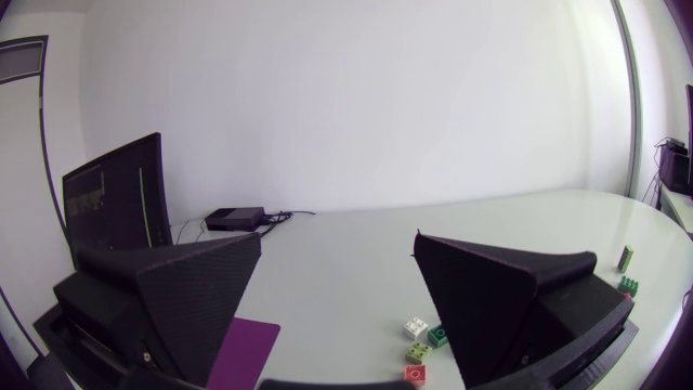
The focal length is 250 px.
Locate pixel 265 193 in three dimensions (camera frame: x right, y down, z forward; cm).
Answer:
(-28.3, 7.0, 97.8)

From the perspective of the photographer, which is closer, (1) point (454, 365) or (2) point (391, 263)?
(1) point (454, 365)

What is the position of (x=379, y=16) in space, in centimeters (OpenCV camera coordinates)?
(15.3, -54.6, 70.9)

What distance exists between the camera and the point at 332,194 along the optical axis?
3.041ft

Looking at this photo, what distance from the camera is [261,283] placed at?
56.0 cm

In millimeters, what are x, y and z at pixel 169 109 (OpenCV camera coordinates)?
(-796, -317, 959)

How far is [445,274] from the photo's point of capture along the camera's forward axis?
78 millimetres

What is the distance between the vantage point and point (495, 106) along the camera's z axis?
2.360 feet

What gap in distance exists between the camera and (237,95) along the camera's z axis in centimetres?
87.9

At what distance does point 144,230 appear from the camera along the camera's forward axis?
499 millimetres

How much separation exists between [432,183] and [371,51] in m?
0.511

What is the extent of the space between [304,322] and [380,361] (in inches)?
6.85

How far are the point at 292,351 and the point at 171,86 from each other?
116.5 centimetres

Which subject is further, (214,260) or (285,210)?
(285,210)

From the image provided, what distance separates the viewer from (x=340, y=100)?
0.821 m

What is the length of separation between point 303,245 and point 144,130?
3.594 feet

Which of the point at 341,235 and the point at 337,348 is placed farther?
the point at 341,235

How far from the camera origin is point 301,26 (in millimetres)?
762

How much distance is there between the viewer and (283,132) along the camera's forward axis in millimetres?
891

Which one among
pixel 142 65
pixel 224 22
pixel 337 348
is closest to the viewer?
pixel 337 348

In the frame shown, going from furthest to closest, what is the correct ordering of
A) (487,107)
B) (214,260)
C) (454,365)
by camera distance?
(487,107)
(454,365)
(214,260)

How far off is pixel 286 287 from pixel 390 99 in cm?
65.6

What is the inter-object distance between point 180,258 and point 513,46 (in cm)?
104.0
